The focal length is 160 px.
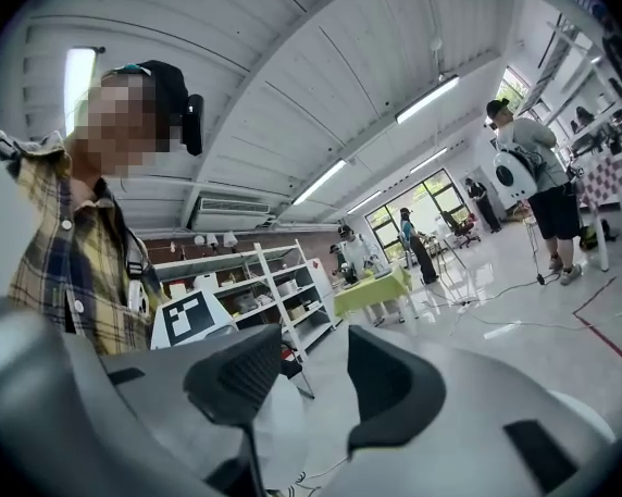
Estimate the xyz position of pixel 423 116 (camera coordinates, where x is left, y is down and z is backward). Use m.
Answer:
(-2.081, -2.442, -2.178)

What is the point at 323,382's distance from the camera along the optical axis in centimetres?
148.9

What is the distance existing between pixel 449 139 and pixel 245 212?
16.119 ft

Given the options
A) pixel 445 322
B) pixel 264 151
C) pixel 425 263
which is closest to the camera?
pixel 445 322

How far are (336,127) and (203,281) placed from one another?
8.891 ft

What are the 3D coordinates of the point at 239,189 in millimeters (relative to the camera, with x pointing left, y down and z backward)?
(1115, -911, -2375)

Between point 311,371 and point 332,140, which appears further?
point 332,140

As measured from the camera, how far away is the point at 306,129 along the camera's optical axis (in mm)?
1905

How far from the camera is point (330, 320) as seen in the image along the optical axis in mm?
2982

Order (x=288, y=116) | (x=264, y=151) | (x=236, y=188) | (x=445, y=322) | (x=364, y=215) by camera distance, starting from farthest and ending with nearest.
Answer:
(x=364, y=215), (x=236, y=188), (x=264, y=151), (x=288, y=116), (x=445, y=322)

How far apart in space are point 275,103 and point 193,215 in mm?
1997

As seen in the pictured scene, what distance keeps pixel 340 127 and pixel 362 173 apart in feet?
5.518

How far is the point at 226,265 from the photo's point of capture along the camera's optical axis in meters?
2.387

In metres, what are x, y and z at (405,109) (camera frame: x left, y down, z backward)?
(-1.221, -1.818, -1.570)

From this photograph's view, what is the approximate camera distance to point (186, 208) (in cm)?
197.4

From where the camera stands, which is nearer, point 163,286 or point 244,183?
point 163,286

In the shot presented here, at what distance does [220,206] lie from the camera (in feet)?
7.348

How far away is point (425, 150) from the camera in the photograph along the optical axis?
2.983 metres

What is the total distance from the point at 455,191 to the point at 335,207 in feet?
11.756

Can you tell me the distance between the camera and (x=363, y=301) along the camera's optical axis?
1.730 m

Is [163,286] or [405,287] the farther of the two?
[163,286]

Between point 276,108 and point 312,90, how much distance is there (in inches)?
17.34

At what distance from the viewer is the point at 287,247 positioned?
9.964 ft
